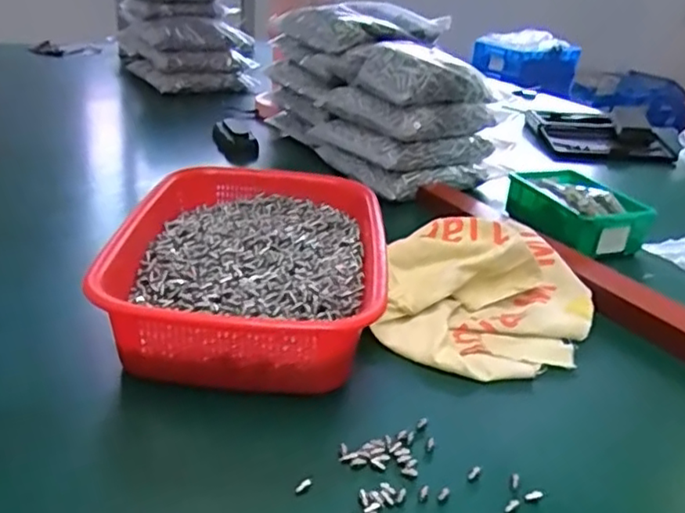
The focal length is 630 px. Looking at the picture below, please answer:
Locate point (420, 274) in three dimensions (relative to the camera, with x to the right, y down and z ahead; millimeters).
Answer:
(68, 15, 550)

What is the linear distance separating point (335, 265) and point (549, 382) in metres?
0.19

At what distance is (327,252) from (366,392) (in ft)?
0.46

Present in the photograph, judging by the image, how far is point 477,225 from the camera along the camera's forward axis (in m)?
0.57

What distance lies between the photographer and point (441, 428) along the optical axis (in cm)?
41.9

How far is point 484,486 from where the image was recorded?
14.91 inches

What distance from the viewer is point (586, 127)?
1.15m

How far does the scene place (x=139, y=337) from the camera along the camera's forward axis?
0.41 m

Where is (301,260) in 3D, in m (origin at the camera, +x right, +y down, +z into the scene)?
(-0.034, 0.003, 0.517)

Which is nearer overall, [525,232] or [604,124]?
[525,232]

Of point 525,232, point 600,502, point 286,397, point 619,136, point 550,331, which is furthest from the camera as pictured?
point 619,136

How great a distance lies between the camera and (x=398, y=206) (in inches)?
31.32

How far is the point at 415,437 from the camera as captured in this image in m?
0.41

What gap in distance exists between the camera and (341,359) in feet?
1.39

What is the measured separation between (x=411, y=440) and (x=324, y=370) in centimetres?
7.3

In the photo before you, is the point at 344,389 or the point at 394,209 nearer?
the point at 344,389

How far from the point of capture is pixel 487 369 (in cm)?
48.4

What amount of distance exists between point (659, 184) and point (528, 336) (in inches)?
25.48

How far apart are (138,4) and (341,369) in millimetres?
1106

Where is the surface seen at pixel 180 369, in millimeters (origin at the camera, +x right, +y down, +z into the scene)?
(-111, 77, 425)

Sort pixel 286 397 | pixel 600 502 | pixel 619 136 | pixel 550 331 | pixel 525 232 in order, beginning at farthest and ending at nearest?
pixel 619 136 > pixel 525 232 > pixel 550 331 > pixel 286 397 > pixel 600 502

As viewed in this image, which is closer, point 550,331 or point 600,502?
point 600,502

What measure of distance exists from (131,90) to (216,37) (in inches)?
8.28
